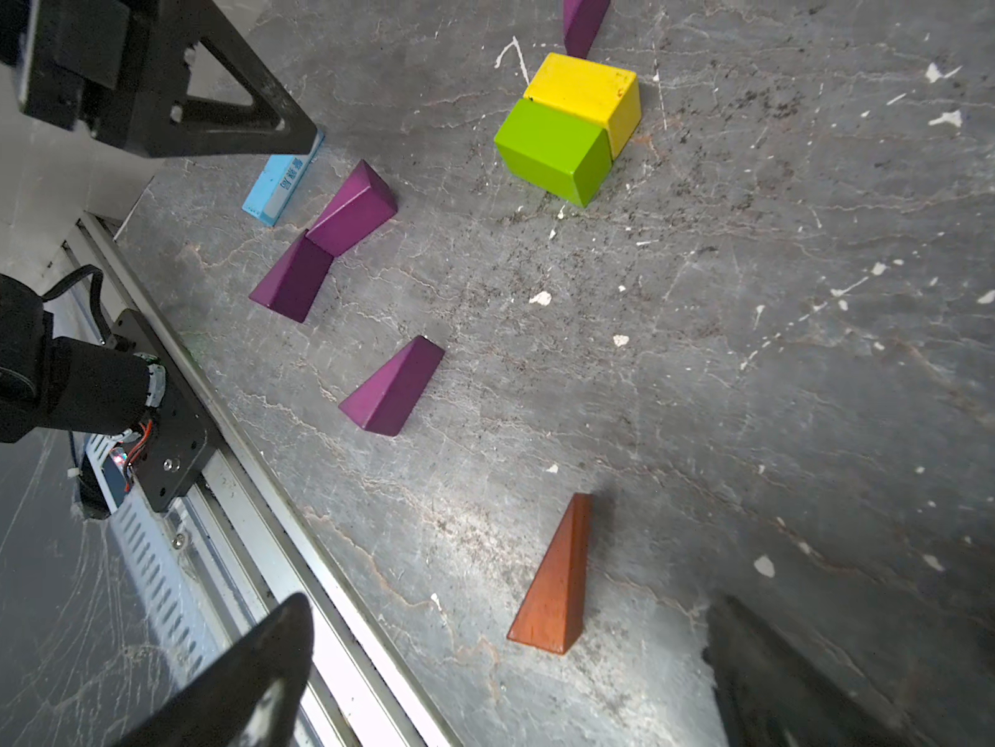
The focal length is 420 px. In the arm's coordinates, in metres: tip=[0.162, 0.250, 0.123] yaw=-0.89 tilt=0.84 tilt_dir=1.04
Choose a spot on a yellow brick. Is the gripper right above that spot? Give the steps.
Yellow brick: at (578, 86)
Spot straight below the gripper: (607, 564)
Gap right in the picture ~ 0.003 m
Gap up in the picture ~ 0.231 m
Picture right, in the arm's axes = (cos(yaw), sin(yaw)) = (cos(-0.89), sin(-0.89)) = (0.629, -0.777)
Picture up, in the arm's axes = (-sin(yaw), cos(yaw)) = (0.777, 0.629)
Move = gap right * picture right + gap up * picture up = 0.003 * (0.629, -0.777) + 0.231 * (0.777, 0.629) = (0.181, 0.143) m
Target = tip + move = (0.162, 0.250) + (0.181, 0.143) = (0.343, 0.393) m
Distance to move = sqrt(0.181**2 + 0.143**2) = 0.231 m
Lined up (within 0.02 m)? 0.231 >= 0.02, so no
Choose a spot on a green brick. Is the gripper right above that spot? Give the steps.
Green brick: at (553, 149)
Spot straight below the gripper: (607, 564)
Gap right in the picture ~ -0.012 m
Gap up in the picture ~ 0.198 m
Picture right, in the arm's axes = (cos(yaw), sin(yaw)) = (cos(-0.89), sin(-0.89)) = (0.629, -0.777)
Picture up, in the arm's axes = (-sin(yaw), cos(yaw)) = (0.777, 0.629)
Move = gap right * picture right + gap up * picture up = -0.012 * (0.629, -0.777) + 0.198 * (0.777, 0.629) = (0.146, 0.134) m
Target = tip + move = (0.162, 0.250) + (0.146, 0.134) = (0.308, 0.384) m
Distance to move = sqrt(0.146**2 + 0.134**2) = 0.198 m
Lined up (within 0.02 m)? 0.198 >= 0.02, so no
